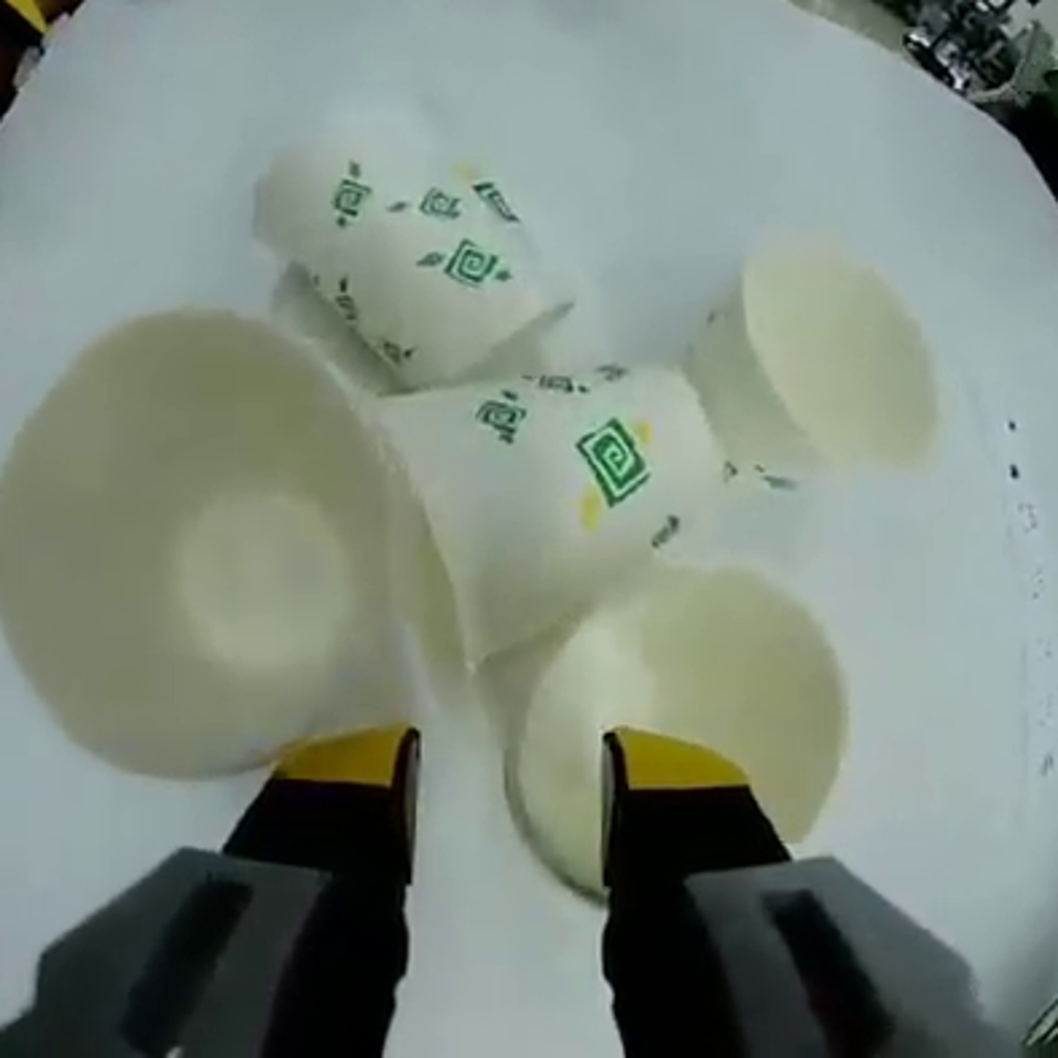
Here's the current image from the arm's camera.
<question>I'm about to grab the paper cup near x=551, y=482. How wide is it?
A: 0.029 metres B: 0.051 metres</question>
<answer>B</answer>
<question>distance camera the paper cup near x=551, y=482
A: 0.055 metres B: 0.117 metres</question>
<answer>B</answer>
